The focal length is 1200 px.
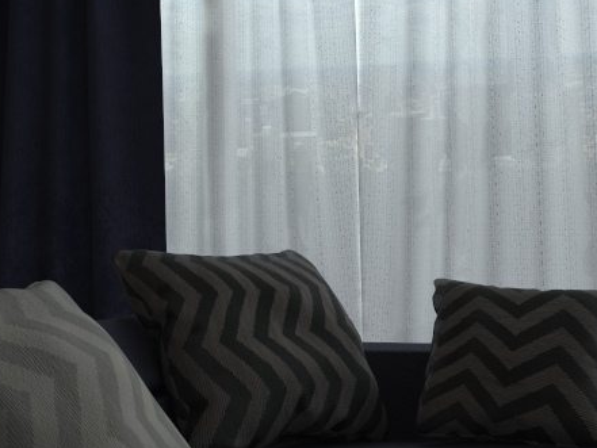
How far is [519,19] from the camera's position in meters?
3.45

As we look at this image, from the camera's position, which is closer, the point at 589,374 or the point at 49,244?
the point at 589,374

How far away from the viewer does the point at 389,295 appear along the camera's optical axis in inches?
139

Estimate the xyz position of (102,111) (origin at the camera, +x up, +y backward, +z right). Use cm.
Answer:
(35, -366, -61)

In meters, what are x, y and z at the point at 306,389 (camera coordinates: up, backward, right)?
(-0.34, -2.56, 0.02)

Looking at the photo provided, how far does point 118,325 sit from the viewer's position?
2497 mm

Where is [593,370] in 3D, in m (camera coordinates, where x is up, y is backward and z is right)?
(-0.30, -2.60, 0.62)

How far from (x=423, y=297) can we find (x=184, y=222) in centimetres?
77

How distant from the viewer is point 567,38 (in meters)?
3.41

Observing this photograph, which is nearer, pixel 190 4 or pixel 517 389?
pixel 517 389

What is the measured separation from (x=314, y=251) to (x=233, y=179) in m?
0.33

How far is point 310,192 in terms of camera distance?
3593 mm

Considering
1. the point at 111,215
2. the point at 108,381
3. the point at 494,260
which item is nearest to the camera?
the point at 108,381

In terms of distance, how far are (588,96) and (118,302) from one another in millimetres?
1507

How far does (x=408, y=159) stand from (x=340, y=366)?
0.96 metres

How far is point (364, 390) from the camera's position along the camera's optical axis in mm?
2687

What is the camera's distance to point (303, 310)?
2.68m

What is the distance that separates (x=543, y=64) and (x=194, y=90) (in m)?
1.07

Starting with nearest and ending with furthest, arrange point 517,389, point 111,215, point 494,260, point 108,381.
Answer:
point 108,381 < point 517,389 < point 494,260 < point 111,215

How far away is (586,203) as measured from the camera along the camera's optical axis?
3346mm

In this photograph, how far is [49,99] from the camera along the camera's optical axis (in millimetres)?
3724

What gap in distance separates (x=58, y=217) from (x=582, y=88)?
1619 millimetres
